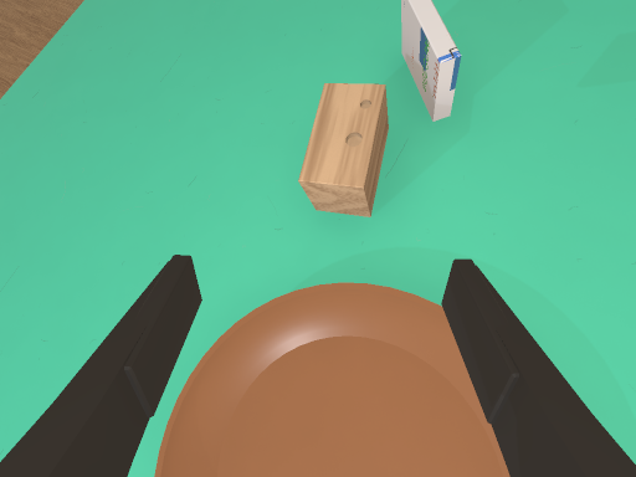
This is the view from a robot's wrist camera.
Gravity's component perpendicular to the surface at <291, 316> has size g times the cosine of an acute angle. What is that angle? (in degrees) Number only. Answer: 34
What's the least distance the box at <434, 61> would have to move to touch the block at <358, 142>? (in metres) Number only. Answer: 0.029
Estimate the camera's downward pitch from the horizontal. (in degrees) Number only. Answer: 67
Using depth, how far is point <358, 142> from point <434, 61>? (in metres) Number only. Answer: 0.062
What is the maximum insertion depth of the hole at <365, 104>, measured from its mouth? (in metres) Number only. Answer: 0.003
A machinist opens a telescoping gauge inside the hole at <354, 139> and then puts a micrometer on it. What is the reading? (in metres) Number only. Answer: 0.009
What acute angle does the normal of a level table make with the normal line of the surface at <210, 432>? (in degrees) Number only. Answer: 28
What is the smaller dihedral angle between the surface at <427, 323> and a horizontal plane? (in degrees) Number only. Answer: 36
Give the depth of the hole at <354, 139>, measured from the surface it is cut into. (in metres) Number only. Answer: 0.004
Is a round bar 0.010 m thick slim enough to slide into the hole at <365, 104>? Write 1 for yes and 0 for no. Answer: 0
